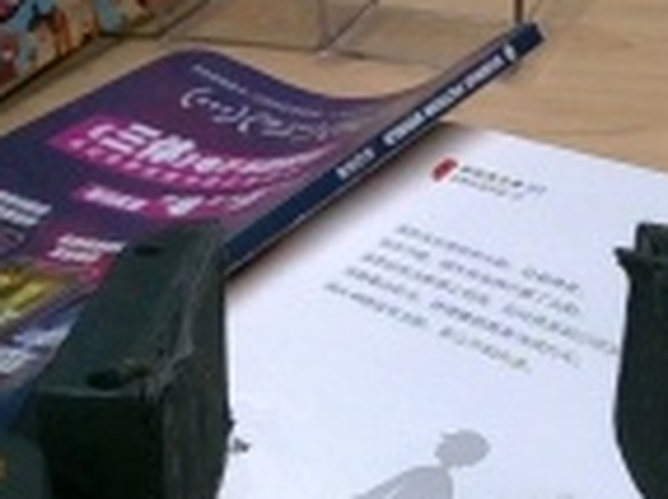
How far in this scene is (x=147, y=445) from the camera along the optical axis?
0.073 meters

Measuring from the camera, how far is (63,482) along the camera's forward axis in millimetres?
74

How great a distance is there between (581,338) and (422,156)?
0.269 feet

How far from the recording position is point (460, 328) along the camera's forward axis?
20.8 cm

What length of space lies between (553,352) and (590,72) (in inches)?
7.98

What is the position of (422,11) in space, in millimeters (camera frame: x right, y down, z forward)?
(38, -101, 434)

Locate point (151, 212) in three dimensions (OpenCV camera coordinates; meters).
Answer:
(-0.055, -0.011, 0.306)

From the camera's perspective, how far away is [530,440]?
0.180 metres

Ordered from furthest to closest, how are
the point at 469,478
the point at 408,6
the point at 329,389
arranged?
the point at 408,6 > the point at 329,389 > the point at 469,478

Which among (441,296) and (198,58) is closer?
(441,296)

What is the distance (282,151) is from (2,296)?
0.101 metres

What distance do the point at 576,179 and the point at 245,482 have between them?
0.116 metres

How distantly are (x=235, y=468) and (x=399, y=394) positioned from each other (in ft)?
0.112

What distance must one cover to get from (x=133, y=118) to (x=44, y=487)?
0.301 m

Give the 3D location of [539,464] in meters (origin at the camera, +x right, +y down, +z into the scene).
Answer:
(0.036, 0.037, 0.176)

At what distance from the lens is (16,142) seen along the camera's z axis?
35.4 cm

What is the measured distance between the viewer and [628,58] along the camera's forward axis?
1.246ft

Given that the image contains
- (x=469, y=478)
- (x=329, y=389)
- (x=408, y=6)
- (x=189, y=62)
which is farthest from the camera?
(x=408, y=6)

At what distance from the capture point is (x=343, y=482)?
178 millimetres

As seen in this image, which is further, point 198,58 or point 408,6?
point 408,6

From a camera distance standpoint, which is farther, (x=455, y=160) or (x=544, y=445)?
(x=455, y=160)

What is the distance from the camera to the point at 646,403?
98mm

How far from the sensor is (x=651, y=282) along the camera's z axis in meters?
0.097
